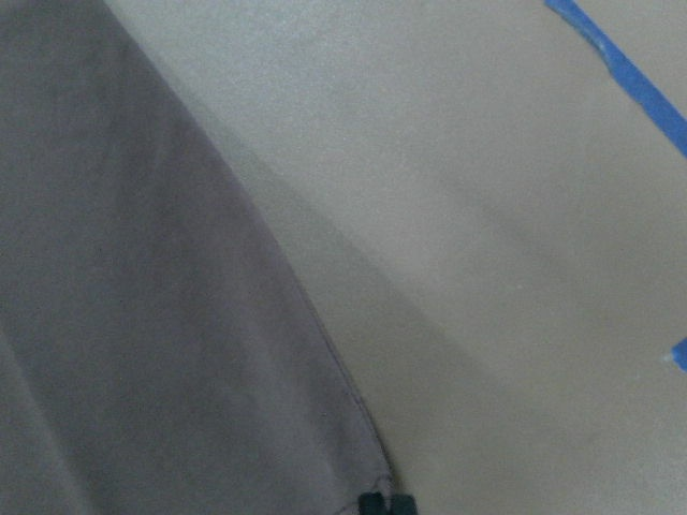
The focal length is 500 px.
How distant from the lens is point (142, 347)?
0.681 ft

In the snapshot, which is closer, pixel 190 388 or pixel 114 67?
pixel 190 388

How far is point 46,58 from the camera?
0.23 metres

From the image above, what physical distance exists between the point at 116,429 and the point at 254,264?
0.288ft

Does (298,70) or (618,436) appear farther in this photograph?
(298,70)

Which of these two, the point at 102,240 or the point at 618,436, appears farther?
the point at 102,240

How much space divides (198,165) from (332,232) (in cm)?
6.6

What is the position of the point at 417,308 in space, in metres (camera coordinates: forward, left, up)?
(0.198, -0.029, -0.021)

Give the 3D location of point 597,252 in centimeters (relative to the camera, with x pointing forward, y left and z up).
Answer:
(19.3, -9.8, 0.1)

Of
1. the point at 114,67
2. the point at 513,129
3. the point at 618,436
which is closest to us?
the point at 618,436

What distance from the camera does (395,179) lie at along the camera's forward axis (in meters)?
0.21

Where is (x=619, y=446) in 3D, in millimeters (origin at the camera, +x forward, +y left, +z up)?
(182, -101, -70)

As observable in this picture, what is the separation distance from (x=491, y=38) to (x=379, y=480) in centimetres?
18.3

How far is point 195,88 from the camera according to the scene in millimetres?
223

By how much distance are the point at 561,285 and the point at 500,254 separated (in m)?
0.03

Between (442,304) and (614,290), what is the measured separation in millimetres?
65

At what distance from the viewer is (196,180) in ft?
0.71

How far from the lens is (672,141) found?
0.20 metres

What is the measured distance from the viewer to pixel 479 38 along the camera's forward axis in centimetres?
21.0

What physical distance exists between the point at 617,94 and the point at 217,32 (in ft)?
0.57

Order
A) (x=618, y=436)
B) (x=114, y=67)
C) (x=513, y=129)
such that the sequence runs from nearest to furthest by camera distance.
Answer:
(x=618, y=436), (x=513, y=129), (x=114, y=67)

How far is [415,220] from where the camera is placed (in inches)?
7.98

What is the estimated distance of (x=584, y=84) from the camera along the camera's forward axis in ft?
0.66
